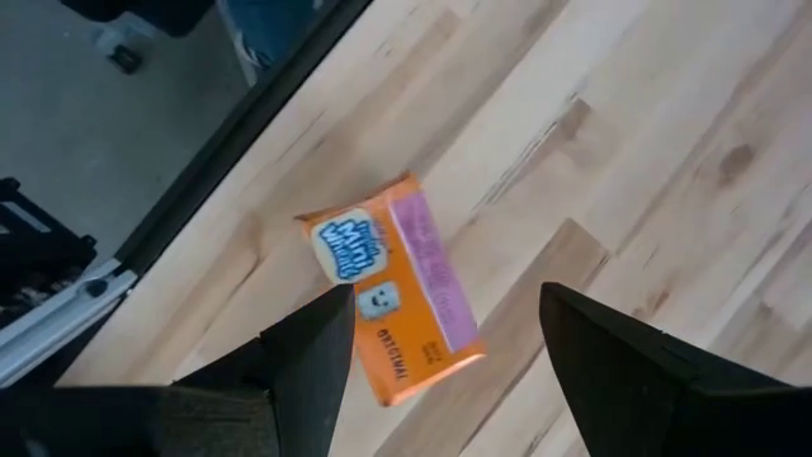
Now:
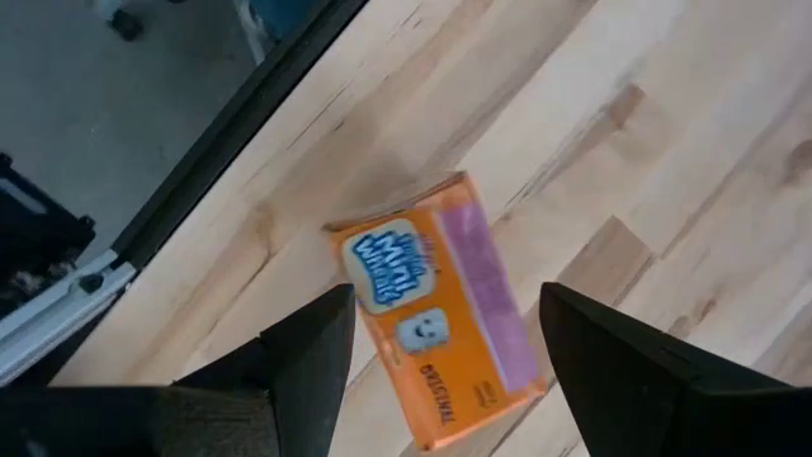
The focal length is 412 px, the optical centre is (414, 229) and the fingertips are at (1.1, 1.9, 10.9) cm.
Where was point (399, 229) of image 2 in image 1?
[357, 217]
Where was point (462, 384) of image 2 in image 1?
[412, 345]
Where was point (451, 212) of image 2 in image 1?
[400, 203]
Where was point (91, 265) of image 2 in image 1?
[97, 272]
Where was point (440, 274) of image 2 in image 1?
[392, 254]
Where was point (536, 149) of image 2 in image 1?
[496, 159]
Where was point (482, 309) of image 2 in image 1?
[428, 281]
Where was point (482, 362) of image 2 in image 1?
[429, 326]
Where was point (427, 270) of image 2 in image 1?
[381, 250]
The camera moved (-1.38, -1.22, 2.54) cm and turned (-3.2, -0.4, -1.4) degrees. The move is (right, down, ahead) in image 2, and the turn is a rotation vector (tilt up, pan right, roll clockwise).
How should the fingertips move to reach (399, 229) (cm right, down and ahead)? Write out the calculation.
Match in image 1: (357, 217)
Lens distortion: small
Without the rotation = (357, 217) rotated by (3.2, 0.4, 1.4) degrees = (360, 193)
Disparity in x = 360 - 399 = -39 px
Pixels from centre = 360 - 414 = -54 px
Depth = (focal length × move right - pixels from centre × move ahead) / disparity = (412 × (-1.38) - (-54) × 2.54) / (-39) = (-568.56 - (-137.16)) / (-39) = -431.4 / (-39) = 11.1 cm
Right of the camera = (x - centre x) × depth / focal length = (399 - 414) × 11.1 / 412 = -0.4 cm
Down from the camera = (y - centre y) × depth / focal length = (229 - 229) × 11.1 / 412 = 0.0 cm
Offset = (right, down, depth) - fingertips = (-0.4, 0.0, 11.1) - (1.1, 1.9, 10.9) = (-1.5, -1.9, 0.2) cm
If I closed now, would that point be between the fingertips? maybe
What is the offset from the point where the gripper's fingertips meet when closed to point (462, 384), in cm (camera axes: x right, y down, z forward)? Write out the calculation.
Match in image 1: (412, 345)
Lens distortion: small
Without the rotation = (412, 345) rotated by (3.2, 0.4, 1.4) degrees = (412, 320)
Disparity in y = 320 - 384 = -64 px
Pixels from centre = 320 - 229 = 91 px
Depth = (focal length × move down - pixels from centre × move ahead) / disparity = (412 × (-1.22) - 91 × 2.54) / (-64) = (-502.64 - 231.14) / (-64) = -733.78 / (-64) = 11.5 cm
Right of the camera = (x - centre x) × depth / focal length = (462 - 414) × 11.5 / 412 = 1.3 cm
Down from the camera = (y - centre y) × depth / focal length = (384 - 229) × 11.5 / 412 = 4.3 cm
Offset = (right, down, depth) - fingertips = (1.3, 4.3, 11.5) - (1.1, 1.9, 10.9) = (0.2, 2.4, 0.6) cm
If I closed now, would that point be between the fingertips? no
